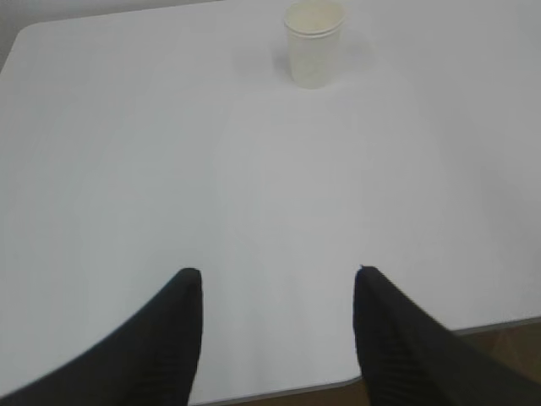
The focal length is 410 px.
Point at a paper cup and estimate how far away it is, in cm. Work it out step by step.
Pixel: (314, 42)
Edges: (288, 44), (336, 44)
Apparent span = 336 - 288 = 48 px
True span: about 5.4 cm
Distance = focal length * true span / apparent span = 410 * 5.4 / 48 = 46.1 cm
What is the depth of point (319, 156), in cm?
44.8
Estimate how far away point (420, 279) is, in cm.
35.5
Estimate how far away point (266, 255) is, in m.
0.378
